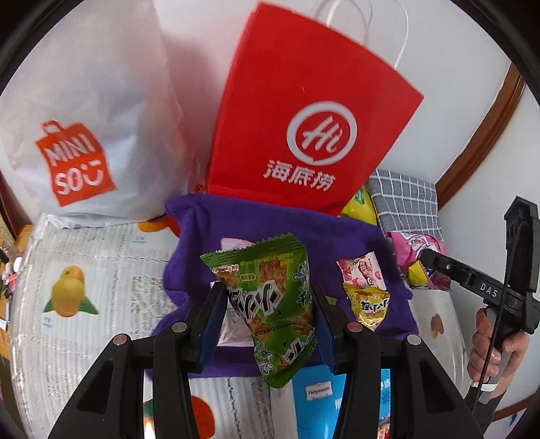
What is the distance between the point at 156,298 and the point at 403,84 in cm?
36.5

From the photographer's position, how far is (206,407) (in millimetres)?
144

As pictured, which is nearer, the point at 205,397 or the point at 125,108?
the point at 125,108

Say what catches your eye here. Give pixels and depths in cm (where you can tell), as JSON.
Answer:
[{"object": "small pink-and-white packet", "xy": [362, 272], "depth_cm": 28.8}, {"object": "white shopping bag", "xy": [87, 111]}, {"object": "yellow sachet", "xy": [370, 304], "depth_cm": 23.1}, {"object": "fruit-print counter cover", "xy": [84, 269]}, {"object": "green snack packet", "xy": [270, 304], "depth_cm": 8.8}, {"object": "purple cloth", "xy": [354, 242], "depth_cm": 33.5}]

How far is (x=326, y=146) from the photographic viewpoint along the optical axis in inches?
8.63

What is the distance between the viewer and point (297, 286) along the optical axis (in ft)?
0.270

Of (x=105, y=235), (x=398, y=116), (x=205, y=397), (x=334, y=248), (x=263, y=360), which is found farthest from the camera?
(x=334, y=248)

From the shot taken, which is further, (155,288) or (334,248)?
(334,248)

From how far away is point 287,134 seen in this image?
0.662 feet

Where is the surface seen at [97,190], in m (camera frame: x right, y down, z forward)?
(-0.170, -0.044, 0.155)

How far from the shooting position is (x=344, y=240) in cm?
33.3

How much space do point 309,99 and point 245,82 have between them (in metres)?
0.064

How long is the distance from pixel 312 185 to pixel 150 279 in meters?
0.234

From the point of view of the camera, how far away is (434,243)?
18.3cm

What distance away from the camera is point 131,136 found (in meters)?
0.131

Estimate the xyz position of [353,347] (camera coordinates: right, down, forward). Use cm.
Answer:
(3.2, 4.1, 6.3)

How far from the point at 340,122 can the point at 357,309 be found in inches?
9.20

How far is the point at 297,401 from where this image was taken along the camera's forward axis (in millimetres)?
128
